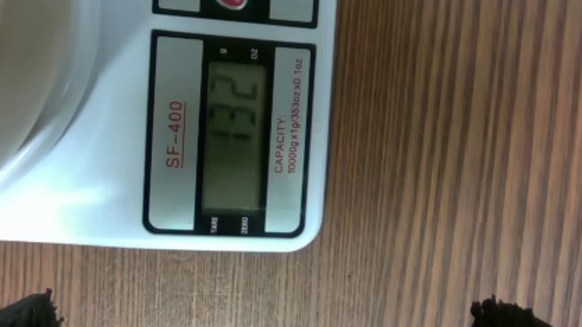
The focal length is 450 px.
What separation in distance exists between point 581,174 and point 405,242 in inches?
2.98

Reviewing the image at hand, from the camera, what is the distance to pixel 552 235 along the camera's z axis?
18.3cm

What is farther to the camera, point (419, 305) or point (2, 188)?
point (419, 305)

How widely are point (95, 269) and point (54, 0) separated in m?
0.116

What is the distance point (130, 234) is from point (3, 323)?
0.247ft

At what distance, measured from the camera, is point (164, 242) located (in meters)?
0.153

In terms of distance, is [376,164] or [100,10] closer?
[100,10]

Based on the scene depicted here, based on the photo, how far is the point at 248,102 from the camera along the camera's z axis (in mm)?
154

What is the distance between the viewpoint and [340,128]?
17.5cm

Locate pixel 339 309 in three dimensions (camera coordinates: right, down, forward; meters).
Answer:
(0.019, 0.058, 0.180)

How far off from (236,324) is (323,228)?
52mm

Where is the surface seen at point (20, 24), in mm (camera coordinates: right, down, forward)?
(-47, -24, 76)

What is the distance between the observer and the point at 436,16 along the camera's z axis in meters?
0.174

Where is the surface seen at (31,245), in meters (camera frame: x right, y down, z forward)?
(-0.101, 0.032, 0.172)

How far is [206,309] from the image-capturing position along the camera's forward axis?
177 mm

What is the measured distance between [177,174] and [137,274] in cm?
5.1

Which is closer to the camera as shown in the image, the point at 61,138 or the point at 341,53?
the point at 61,138

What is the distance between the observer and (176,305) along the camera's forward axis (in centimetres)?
17.6

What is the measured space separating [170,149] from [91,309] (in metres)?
0.076

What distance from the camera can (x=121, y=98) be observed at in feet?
0.484

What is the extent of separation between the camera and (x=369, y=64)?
0.174 m
